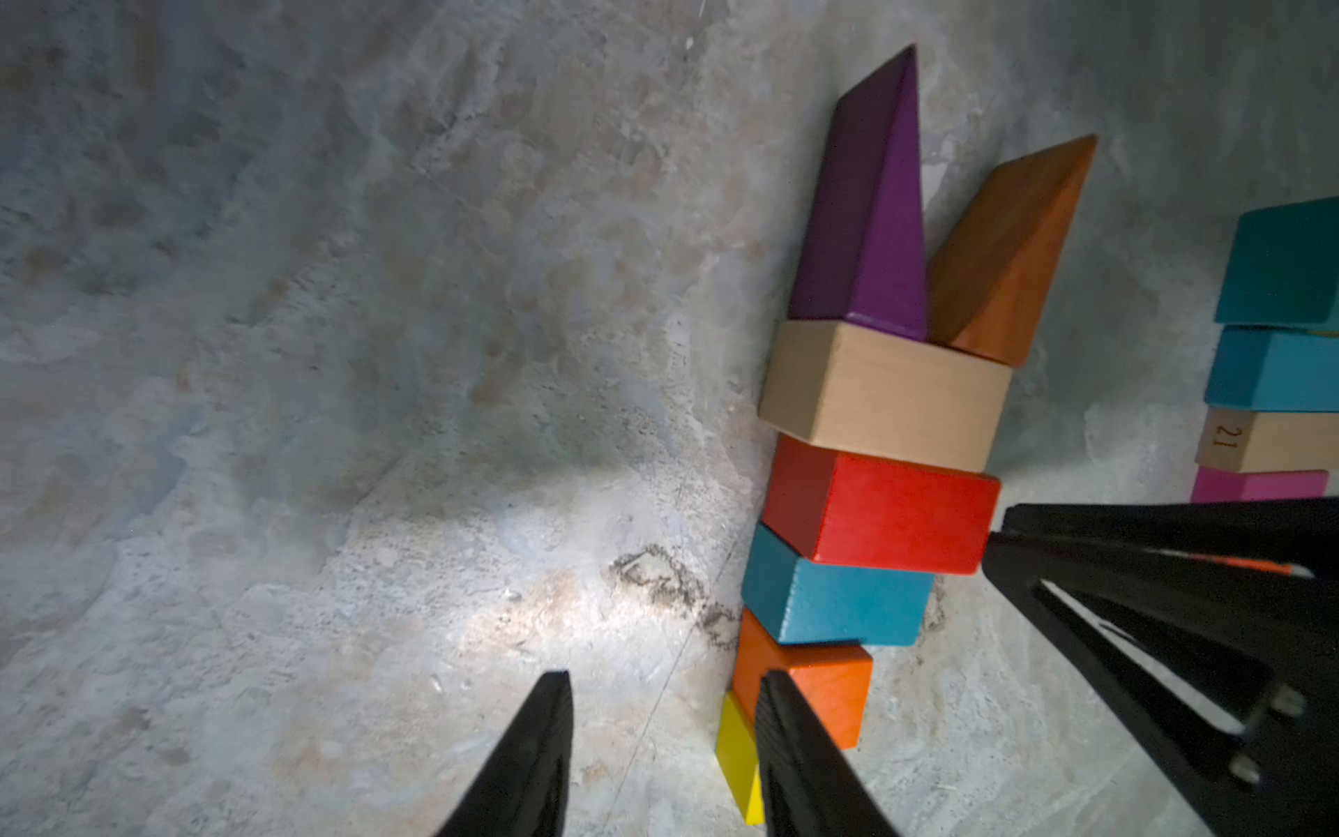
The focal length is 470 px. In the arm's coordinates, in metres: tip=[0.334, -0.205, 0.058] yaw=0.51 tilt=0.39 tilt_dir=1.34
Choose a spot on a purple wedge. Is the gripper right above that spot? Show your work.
Purple wedge: at (870, 218)
Going straight down, the gripper lands at: (617, 575)
Gap right in the picture ≈ 0.058 m
Gap up in the picture ≈ 0.093 m
Picture right, in the arm's axes = (cos(yaw), sin(yaw)) = (cos(0.51), sin(0.51)) = (0.873, 0.488)
Picture up, in the arm's axes = (-sin(yaw), cos(yaw)) = (-0.488, 0.873)
Move = gap right · picture right + gap up · picture up = 0.058 · (0.873, 0.488) + 0.093 · (-0.488, 0.873) = (0.005, 0.109) m
Target = tip + move = (0.334, -0.205) + (0.005, 0.109) = (0.339, -0.096) m
Distance to move = √(0.005² + 0.109²) = 0.109 m
Lined up (within 0.02 m)? 0.109 ≥ 0.02, so no
